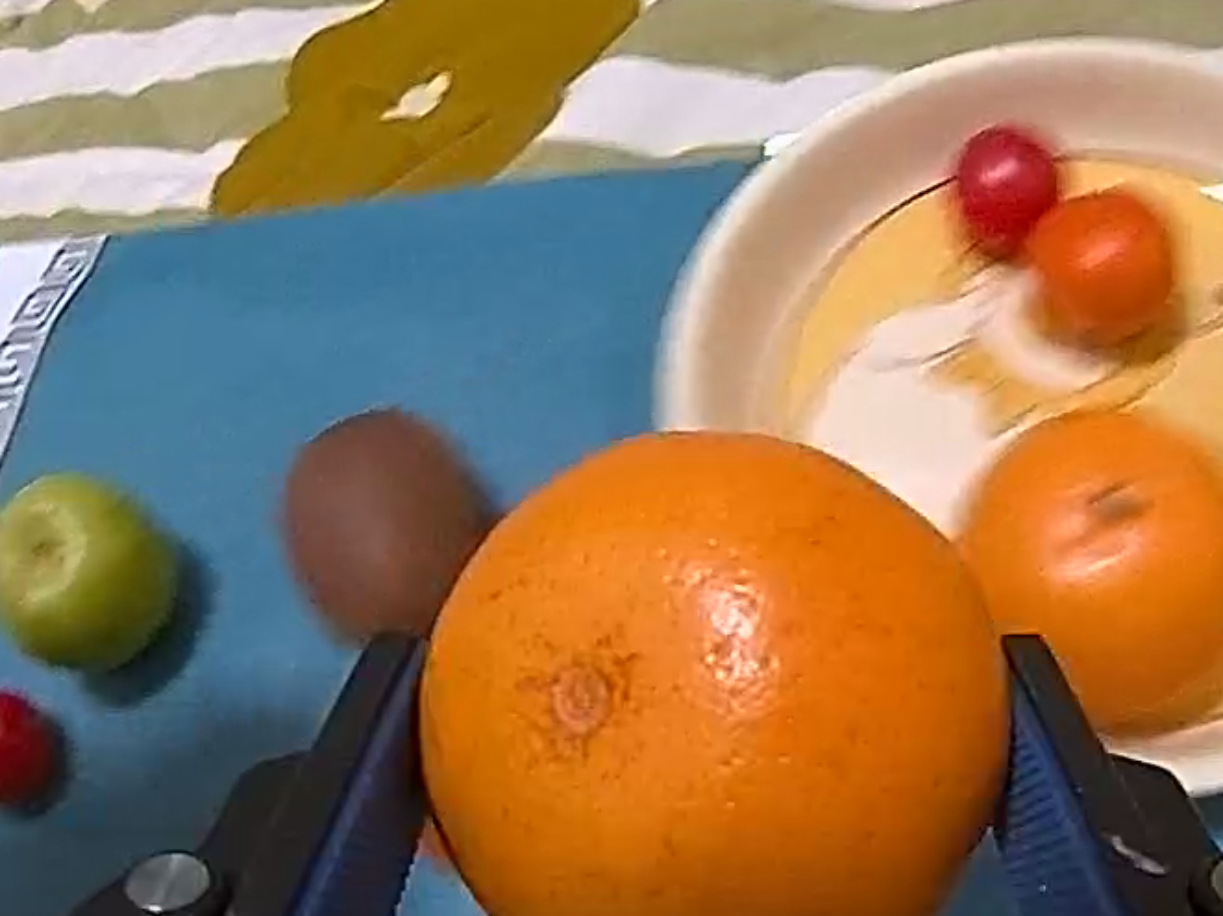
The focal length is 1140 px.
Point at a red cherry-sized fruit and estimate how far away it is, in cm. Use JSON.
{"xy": [0, 741], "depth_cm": 25.0}
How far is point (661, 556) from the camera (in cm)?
10.0
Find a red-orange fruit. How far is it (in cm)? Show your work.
Pixel: (1103, 259)
Edge pixels: (1089, 191), (1118, 346)
Apparent size = sqrt((1118 - 1089)^2 + (346 - 191)^2) = 158 px
Real size: about 3.7 cm
Distance from the camera = focal length * real size / apparent size = 1140 * 3.7 / 158 = 26.7 cm
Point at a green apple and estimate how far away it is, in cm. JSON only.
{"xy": [82, 565], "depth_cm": 25.4}
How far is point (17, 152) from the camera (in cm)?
80.6
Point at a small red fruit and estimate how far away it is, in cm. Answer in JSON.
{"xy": [1007, 180], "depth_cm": 27.5}
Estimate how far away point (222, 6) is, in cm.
83.2
